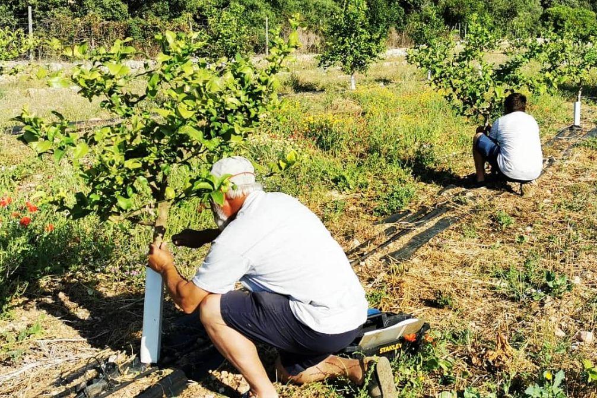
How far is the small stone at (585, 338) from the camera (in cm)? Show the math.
Opposite edges: (575, 335), (594, 338)
True size ~ 11.8 cm
Size in the image = sqrt((594 - 575)**2 + (338 - 335)**2) = 19 px
Focal length ~ 560 px
Depth = focal length * true size / size in the image = 560 * 11.8 / 19 = 347.8 cm
